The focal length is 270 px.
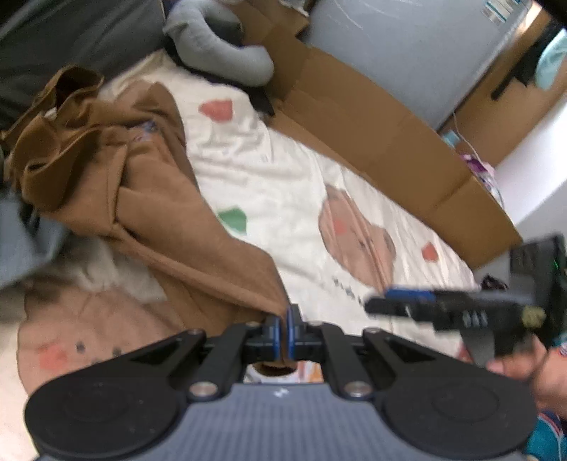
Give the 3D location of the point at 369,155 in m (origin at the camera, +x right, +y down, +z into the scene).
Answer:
(0.224, -0.234, 0.601)

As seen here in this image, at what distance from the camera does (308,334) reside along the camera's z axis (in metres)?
0.106

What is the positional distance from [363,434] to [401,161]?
2.128 feet

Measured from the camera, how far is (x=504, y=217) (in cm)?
44.6

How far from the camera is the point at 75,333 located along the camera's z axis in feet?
0.701

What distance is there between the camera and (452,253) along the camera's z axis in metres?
0.594

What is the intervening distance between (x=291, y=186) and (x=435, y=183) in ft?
1.248

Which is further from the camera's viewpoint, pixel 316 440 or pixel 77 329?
pixel 77 329

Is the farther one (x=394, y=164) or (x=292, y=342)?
(x=394, y=164)

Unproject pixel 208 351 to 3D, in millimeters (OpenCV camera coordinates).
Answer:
(-25, 36, 87)

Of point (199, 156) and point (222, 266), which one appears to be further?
point (199, 156)

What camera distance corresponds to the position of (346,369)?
0.068 metres

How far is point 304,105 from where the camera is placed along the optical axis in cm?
59.9

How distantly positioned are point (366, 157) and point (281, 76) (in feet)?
0.993

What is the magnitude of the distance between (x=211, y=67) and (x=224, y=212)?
0.311 m

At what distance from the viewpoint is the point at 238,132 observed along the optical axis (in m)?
0.467

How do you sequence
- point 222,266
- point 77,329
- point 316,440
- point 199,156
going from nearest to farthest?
point 316,440 → point 222,266 → point 77,329 → point 199,156

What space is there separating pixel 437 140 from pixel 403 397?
0.634m

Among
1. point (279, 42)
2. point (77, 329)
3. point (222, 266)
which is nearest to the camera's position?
point (222, 266)

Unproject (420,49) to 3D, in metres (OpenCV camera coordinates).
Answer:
(0.358, -0.509, 0.451)

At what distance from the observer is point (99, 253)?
258mm

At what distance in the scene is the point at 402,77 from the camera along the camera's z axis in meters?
0.527
